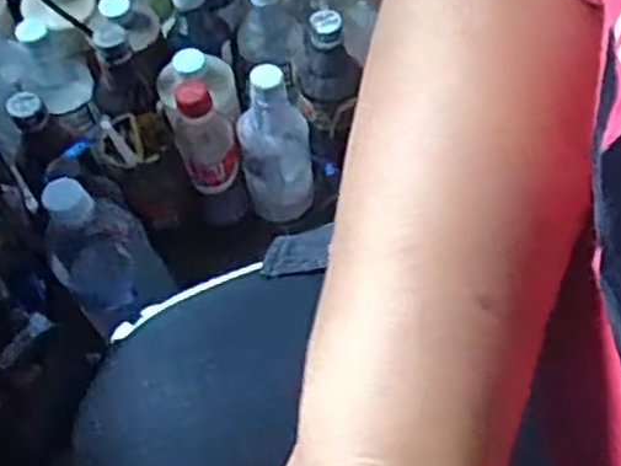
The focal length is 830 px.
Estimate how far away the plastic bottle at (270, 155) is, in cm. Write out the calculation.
Edges: (262, 64), (286, 227)
True size ≈ 16.0 cm
Apparent size = √((286 - 262)² + (227 - 64)²) = 165 px
Distance from the camera = focal length × true size / apparent size = 830 × 16.0 / 165 = 80.5 cm
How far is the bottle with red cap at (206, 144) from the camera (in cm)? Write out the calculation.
Edges: (191, 78), (225, 228)
True size ≈ 14.5 cm
Apparent size = √((225 - 191)² + (228 - 78)²) = 154 px
Distance from the camera = focal length × true size / apparent size = 830 × 14.5 / 154 = 78.1 cm
